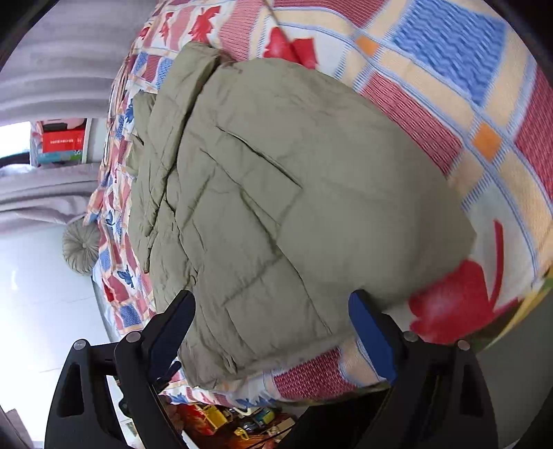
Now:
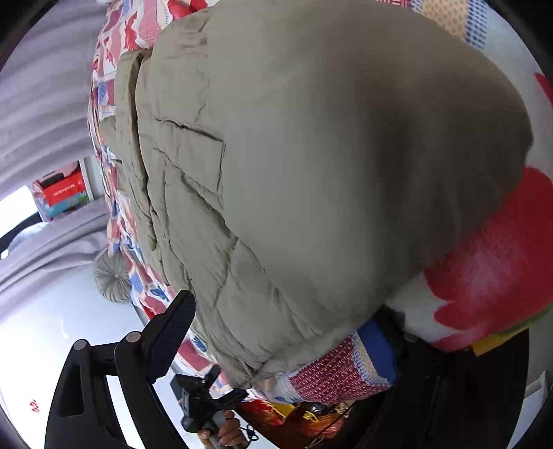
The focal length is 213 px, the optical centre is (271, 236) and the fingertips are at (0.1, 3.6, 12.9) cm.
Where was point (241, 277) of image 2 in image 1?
[274, 287]
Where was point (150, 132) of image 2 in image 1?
[202, 134]
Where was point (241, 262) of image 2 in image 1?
[280, 275]
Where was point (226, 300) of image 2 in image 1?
[245, 302]
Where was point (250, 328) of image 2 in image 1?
[265, 329]
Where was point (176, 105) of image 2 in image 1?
[260, 135]
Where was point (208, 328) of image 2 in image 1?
[205, 324]
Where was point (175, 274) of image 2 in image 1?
[175, 267]
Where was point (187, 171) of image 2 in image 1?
[251, 192]
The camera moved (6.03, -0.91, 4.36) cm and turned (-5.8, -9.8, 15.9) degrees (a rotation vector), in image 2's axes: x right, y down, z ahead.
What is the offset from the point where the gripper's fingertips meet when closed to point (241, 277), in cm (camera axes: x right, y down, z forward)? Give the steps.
Match in image 1: (274, 287)
Lens distortion: small
Without the rotation = (274, 287) rotated by (5.8, 9.8, -15.9) degrees = (321, 258)
Parallax in x = 321 - 241 = 80 px
Pixels from centre = 321 - 271 = 50 px
Depth = (focal length × move right - pixels from centre × move ahead) / parallax = (213 × 6.03 - 50 × 4.36) / 80 = (1284.39 - 218) / 80 = 1066.39 / 80 = 13.3 cm
Right of the camera = (x - centre x) × depth / focal length = (241 - 271) × 13.3 / 213 = -1.9 cm
Down from the camera = (y - centre y) × depth / focal length = (277 - 236) × 13.3 / 213 = 2.6 cm
Offset = (right, down, depth) - fingertips = (-1.9, 2.6, 13.3) - (0.1, 3.6, 12.9) = (-2.0, -1.0, 0.4) cm
Between the fingers? maybe
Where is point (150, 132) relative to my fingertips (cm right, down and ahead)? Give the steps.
Match in image 1: (202, 134)
Lens distortion: too large to triangulate
Depth ≈ 18.8 cm
Right of the camera ≈ -13.4 cm
Down from the camera ≈ -11.6 cm
Offset = (right, down, depth) - fingertips = (-13.4, -11.6, 18.8) - (0.1, 3.6, 12.9) = (-13.5, -15.2, 5.9) cm
Between the fingers? no
